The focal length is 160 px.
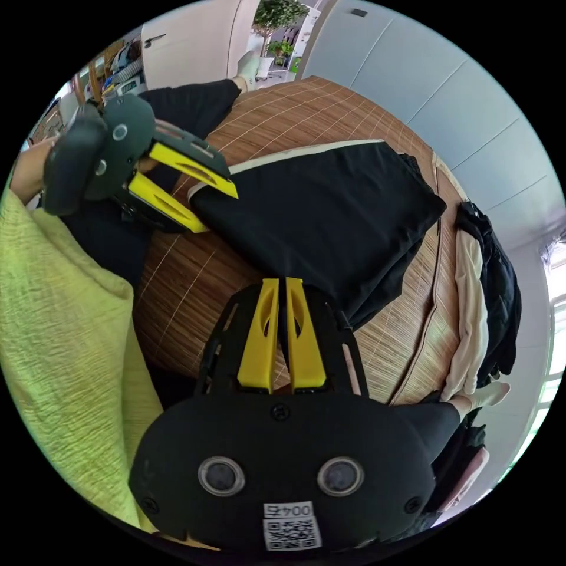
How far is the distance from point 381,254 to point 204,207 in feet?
1.04

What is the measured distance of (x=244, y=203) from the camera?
9.43 inches

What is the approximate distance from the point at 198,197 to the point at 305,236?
0.18 meters

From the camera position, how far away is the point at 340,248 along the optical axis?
26.7 cm

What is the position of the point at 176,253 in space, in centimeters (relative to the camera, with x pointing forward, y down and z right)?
(23.2, -5.7, -17.6)

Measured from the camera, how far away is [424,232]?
0.31m

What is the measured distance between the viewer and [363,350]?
0.26 meters

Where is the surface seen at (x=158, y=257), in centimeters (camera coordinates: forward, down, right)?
(22.6, -5.2, -21.0)

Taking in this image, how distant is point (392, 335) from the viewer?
10.95 inches

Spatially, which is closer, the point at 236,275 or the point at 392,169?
the point at 236,275

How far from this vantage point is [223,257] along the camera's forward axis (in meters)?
0.24

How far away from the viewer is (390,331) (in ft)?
0.91

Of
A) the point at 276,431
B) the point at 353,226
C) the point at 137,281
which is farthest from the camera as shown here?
the point at 353,226

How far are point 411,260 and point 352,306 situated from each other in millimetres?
199

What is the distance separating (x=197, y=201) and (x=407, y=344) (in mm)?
472

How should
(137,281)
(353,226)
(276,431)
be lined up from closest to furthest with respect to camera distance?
(276,431) < (137,281) < (353,226)

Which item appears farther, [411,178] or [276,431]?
[411,178]

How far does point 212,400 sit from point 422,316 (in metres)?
0.43

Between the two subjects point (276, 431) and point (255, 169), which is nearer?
point (276, 431)

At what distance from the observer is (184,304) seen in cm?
22.5

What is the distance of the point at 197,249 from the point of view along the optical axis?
0.24 m

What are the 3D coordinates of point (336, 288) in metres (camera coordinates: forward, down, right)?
(0.261, -0.001, 0.086)

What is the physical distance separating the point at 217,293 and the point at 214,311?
0.03 meters
